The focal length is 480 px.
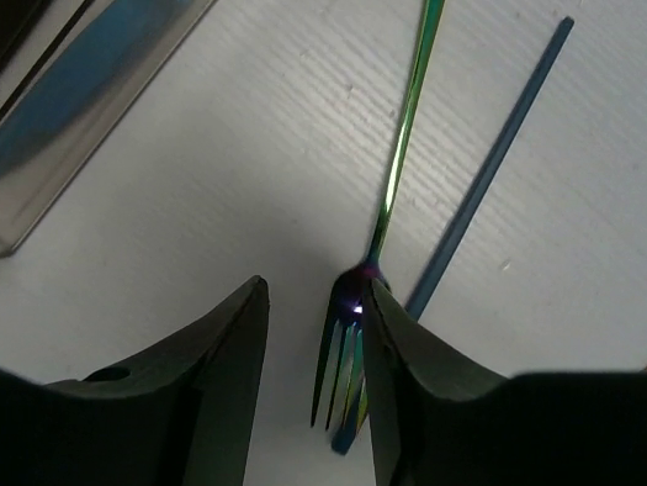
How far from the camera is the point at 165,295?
0.617ft

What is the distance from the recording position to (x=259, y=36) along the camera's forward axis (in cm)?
17.7

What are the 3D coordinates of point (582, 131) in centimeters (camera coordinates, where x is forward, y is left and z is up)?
(18.2, -10.0, 4.3)

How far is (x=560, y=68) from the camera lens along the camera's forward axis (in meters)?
0.179

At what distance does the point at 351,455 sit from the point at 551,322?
97 millimetres

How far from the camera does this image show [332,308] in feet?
0.616

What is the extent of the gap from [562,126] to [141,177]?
16.2 centimetres

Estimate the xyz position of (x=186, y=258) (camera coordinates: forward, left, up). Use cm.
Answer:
(18.6, 5.2, -0.6)

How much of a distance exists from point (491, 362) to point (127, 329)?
0.473 ft

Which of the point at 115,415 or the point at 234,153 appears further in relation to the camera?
the point at 234,153

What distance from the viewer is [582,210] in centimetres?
18.5

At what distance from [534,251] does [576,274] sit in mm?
20

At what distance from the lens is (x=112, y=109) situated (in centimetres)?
17.8

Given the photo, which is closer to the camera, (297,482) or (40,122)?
(40,122)

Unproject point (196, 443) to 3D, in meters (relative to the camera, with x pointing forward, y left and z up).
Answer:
(0.073, 0.019, -0.030)

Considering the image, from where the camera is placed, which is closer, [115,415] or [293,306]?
[115,415]

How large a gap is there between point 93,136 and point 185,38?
0.164 ft

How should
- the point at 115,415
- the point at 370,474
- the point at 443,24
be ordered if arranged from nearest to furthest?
the point at 115,415, the point at 443,24, the point at 370,474

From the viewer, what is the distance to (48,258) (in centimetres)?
18.6

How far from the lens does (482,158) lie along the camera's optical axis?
0.599ft

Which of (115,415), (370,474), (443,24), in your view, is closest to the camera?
(115,415)

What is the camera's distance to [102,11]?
0.173 meters

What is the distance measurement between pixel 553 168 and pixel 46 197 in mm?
194
